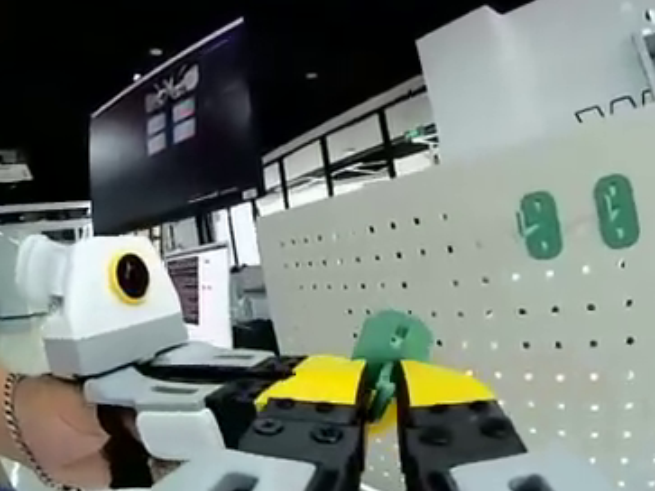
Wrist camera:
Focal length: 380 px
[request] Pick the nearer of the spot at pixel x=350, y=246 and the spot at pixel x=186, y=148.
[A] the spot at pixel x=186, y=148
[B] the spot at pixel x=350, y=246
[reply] B
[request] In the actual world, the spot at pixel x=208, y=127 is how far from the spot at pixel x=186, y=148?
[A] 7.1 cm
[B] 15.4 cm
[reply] A
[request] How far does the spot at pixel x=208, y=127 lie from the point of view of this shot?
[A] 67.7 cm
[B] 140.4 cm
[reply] A
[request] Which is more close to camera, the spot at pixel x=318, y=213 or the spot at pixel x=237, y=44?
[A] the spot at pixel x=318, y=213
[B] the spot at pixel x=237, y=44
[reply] A
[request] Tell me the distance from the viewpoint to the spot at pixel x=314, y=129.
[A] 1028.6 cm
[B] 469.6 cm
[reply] B
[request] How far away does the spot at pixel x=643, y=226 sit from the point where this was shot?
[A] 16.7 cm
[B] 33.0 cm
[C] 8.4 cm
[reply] A
